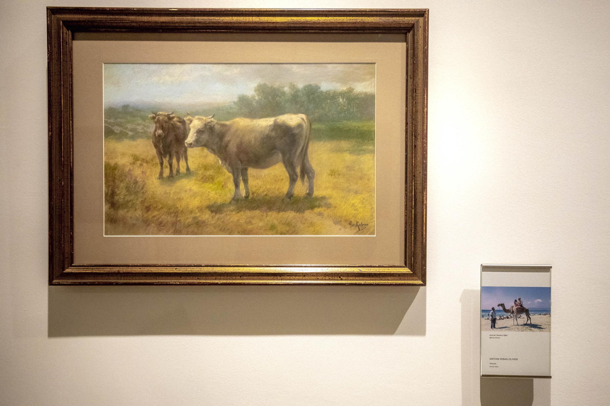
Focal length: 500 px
- Distance between the framed painting seen at (236, 144) and the gold picture frame seen at (233, 22) please
- 25.8 cm
- Distance between the surface at (529, 255) and the small photograph on label seen at (515, 308) please
- 12.6 cm
- Distance between the surface at (185, 277) and the surface at (601, 40) please
- 104.5 cm
